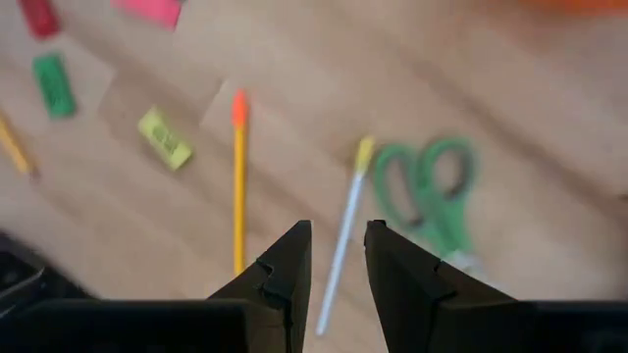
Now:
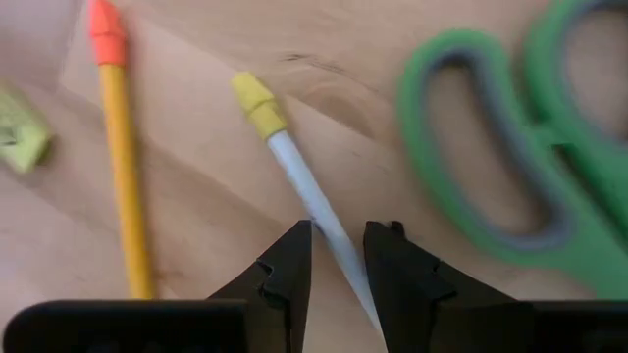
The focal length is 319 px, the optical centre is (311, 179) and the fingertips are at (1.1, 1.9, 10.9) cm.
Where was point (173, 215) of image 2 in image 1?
[258, 201]
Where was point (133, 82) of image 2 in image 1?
[248, 134]
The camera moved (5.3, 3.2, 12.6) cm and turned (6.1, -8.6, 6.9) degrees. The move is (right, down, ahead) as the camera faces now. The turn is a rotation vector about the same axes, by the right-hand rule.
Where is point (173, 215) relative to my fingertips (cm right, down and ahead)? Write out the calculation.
In image 1: (258, 201)
Lens distortion: small
With the camera's turn undone = (258, 201) rotated by (-6.1, 8.6, -6.9) degrees = (311, 238)
Parallax in x = 311 - 173 = 138 px
Pixels from centre = 311 - 311 = 0 px
Depth = (focal length * move right - pixels from centre * move ahead) / parallax = (319 * 5.3 - 0 * 12.6) / 138 = (1690.7 - 0) / 138 = 1690.7 / 138 = 12.3 cm
Right of the camera = (x - centre x) * depth / focal length = (173 - 311) * 12.3 / 319 = -5.3 cm
Down from the camera = (y - centre y) * depth / focal length = (215 - 179) * 12.3 / 319 = 1.4 cm
From the fingertips = (right, down, depth) - fingertips = (-5.3, 1.4, 12.3) - (1.1, 1.9, 10.9) = (-6.4, -0.5, 1.4) cm
If I closed now, would that point be between the fingertips? no
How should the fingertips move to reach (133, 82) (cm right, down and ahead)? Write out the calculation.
In image 1: (248, 134)
Lens distortion: small
With the camera's turn undone = (248, 134) rotated by (-6.1, 8.6, -6.9) degrees = (294, 174)
Parallax in x = 294 - 133 = 161 px
Pixels from centre = 294 - 311 = -17 px
Depth = (focal length * move right - pixels from centre * move ahead) / parallax = (319 * 5.3 - (-17) * 12.6) / 161 = (1690.7 - (-214.2)) / 161 = 1904.9 / 161 = 11.8 cm
Right of the camera = (x - centre x) * depth / focal length = (133 - 311) * 11.8 / 319 = -6.6 cm
Down from the camera = (y - centre y) * depth / focal length = (82 - 179) * 11.8 / 319 = -3.6 cm
From the fingertips = (right, down, depth) - fingertips = (-6.6, -3.6, 11.8) - (1.1, 1.9, 10.9) = (-7.7, -5.5, 0.9) cm
If I closed now, would that point be between the fingertips? no
